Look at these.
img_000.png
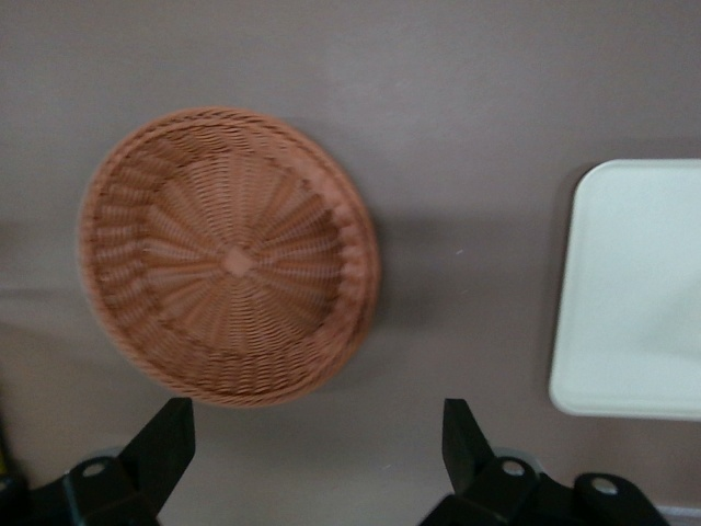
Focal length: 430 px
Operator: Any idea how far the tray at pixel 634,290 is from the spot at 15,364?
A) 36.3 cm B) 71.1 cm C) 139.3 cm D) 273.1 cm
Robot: B)
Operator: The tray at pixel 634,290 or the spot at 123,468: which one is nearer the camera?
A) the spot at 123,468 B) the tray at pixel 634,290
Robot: A)
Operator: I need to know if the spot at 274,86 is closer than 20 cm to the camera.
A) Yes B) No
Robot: B)
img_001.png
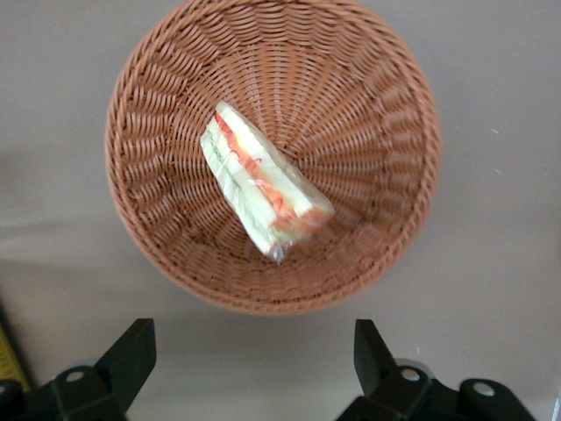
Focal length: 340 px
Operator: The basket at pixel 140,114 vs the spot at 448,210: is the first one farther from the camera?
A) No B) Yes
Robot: A)
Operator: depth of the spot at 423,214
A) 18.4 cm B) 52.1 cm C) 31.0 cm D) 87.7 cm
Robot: C)
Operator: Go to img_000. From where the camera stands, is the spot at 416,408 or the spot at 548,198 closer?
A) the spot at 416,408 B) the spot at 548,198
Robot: B)
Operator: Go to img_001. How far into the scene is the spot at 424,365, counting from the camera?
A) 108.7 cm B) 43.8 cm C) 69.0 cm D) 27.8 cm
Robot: B)
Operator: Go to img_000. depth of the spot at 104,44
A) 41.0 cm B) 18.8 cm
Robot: A)
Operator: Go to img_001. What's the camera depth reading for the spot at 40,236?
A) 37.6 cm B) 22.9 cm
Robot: A)
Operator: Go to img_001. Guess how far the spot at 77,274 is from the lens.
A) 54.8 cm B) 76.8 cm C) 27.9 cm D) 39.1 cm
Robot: D)
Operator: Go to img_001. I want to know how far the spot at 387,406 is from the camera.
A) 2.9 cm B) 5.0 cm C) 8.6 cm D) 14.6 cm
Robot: C)
